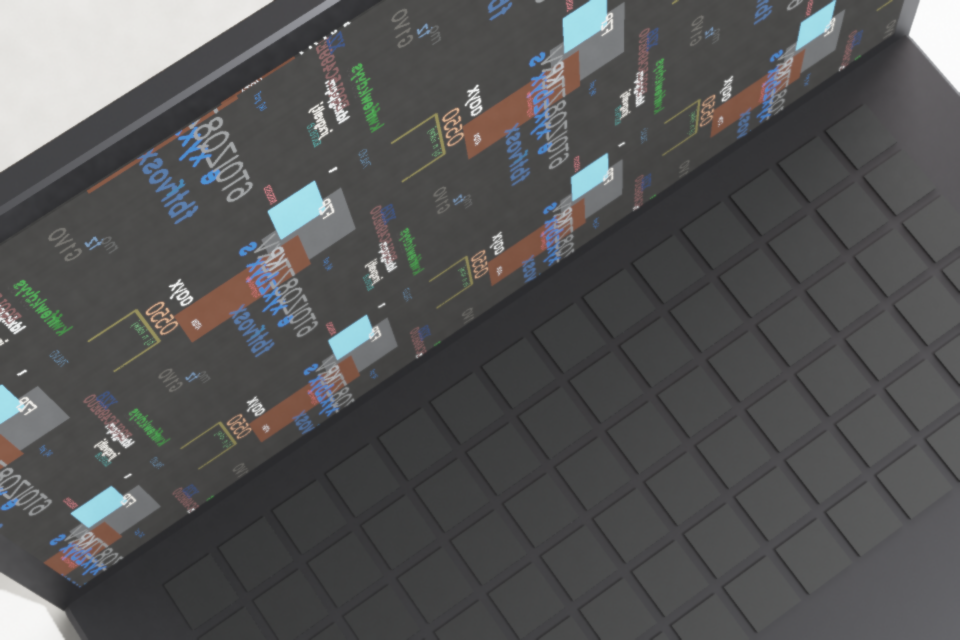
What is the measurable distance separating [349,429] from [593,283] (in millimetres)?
87

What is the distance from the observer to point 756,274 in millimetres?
490

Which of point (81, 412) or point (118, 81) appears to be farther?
point (118, 81)

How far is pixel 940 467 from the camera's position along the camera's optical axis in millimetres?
473

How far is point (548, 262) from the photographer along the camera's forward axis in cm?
48.0

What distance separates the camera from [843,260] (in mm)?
492

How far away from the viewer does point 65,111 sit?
1.718 feet

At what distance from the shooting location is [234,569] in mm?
467

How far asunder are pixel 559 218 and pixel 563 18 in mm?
101

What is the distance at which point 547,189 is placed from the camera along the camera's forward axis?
1.432ft

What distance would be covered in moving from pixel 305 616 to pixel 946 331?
0.691ft

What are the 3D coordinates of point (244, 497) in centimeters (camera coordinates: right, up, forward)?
(-7.0, -5.3, 47.4)

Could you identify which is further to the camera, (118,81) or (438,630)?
(118,81)

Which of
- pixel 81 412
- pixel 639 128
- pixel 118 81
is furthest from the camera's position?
pixel 118 81

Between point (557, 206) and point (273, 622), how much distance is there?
146 millimetres

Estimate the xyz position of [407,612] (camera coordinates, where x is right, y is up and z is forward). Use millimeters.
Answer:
(-21, -85, 463)

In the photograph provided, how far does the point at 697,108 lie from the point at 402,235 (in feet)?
0.342

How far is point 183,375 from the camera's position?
1.285 feet

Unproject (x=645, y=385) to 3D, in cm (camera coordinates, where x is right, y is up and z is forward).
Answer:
(5.0, -2.0, 48.2)

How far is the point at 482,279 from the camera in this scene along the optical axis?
1.506ft

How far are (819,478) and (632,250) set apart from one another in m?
0.090

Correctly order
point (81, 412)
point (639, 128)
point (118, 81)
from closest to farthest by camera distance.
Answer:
point (81, 412) → point (639, 128) → point (118, 81)
